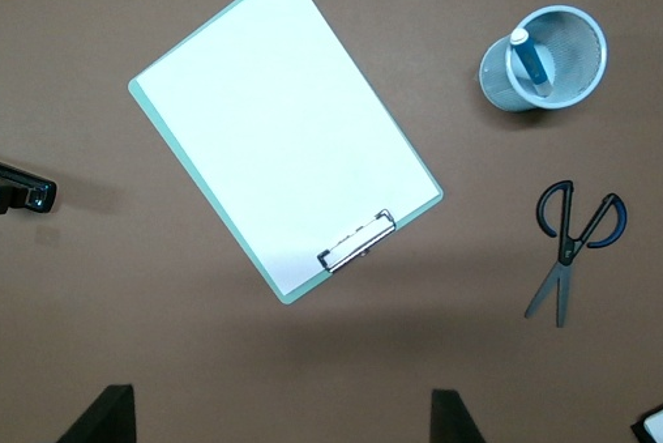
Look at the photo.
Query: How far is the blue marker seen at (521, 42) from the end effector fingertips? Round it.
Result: 0.39 m
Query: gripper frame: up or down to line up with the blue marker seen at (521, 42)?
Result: up
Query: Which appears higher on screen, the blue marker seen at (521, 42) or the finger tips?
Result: the blue marker seen at (521, 42)
